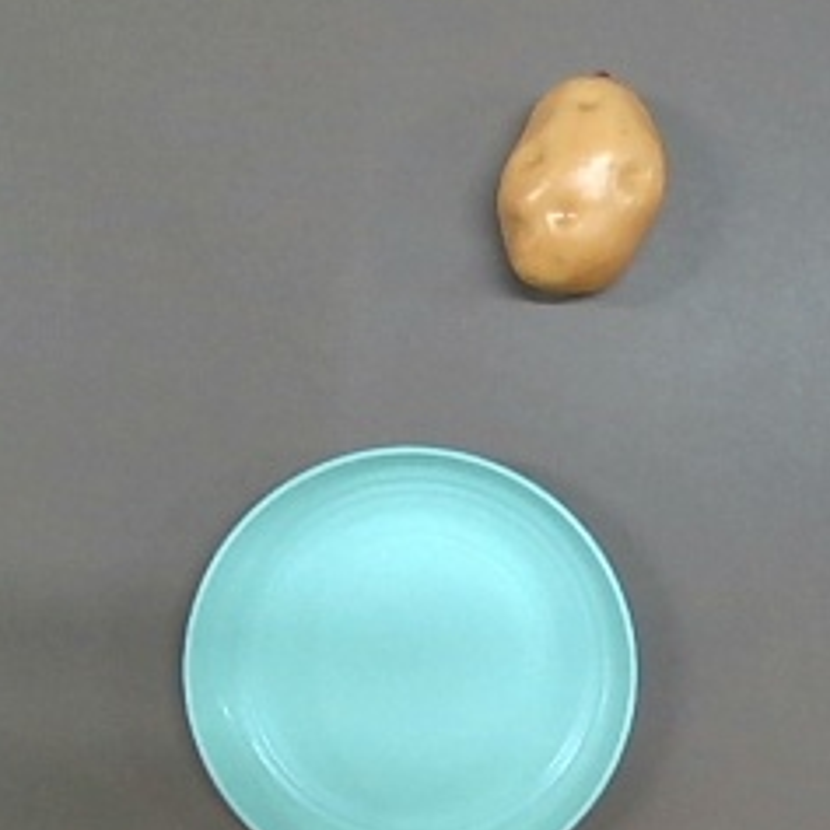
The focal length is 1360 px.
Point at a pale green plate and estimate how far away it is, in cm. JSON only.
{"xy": [411, 663], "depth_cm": 60.4}
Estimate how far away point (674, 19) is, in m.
0.599
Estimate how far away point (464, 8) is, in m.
0.597
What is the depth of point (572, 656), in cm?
60.2
